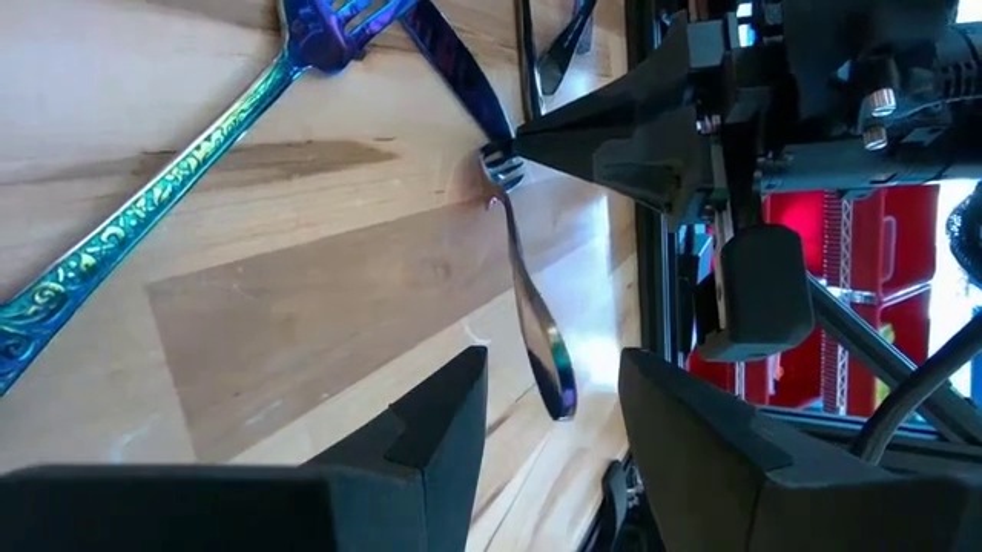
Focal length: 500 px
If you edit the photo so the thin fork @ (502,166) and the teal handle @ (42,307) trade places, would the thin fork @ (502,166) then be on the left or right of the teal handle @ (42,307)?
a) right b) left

b

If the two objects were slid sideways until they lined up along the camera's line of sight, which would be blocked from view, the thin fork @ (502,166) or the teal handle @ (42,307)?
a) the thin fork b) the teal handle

a

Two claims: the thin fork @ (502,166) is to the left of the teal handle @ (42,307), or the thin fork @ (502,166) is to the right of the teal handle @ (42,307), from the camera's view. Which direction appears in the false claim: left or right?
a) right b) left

b

